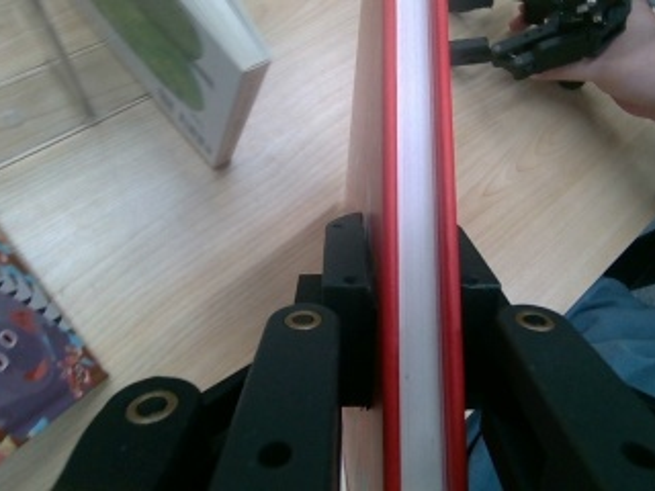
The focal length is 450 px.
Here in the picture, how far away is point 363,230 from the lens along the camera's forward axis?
0.369ft

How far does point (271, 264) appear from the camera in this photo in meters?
0.316

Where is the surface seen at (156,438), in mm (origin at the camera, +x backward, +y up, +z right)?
(-55, -24, -21)

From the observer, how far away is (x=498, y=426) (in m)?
0.074

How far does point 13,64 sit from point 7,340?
18.0 centimetres

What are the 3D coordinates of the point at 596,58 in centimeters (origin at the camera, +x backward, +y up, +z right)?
(-34.6, 15.1, 21.7)

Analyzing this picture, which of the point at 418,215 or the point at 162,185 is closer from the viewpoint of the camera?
the point at 418,215

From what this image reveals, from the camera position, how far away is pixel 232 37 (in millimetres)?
193

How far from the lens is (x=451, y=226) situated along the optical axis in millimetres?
76

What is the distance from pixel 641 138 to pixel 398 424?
513 millimetres

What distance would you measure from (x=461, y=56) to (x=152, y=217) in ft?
0.905

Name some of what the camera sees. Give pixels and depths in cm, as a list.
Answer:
- red book (414, 123): 8.0 cm
- green-covered book (189, 62): 22.6 cm

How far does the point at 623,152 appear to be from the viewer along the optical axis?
0.436m

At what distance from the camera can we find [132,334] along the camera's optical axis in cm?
28.4

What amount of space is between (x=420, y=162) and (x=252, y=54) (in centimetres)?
14.4

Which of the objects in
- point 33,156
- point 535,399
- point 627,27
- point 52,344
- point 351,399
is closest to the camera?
point 535,399

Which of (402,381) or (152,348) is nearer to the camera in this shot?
(402,381)

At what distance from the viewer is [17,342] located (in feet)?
0.757
